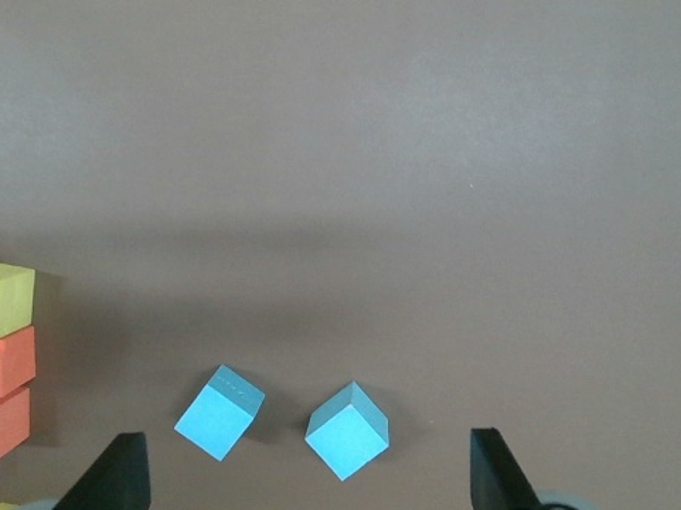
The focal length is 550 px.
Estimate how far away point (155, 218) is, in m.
0.584
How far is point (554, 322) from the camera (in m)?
0.574
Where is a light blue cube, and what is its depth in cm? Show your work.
Position in the image: (225, 405)
Edges: (198, 443), (246, 380)
Span in the image = sqrt((246 - 198)**2 + (443 - 380)**2) = 79 px
True span ~ 7.8 cm
Depth = focal length * true span / span in the image = 550 * 7.8 / 79 = 54.3 cm
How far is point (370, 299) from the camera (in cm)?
58.2
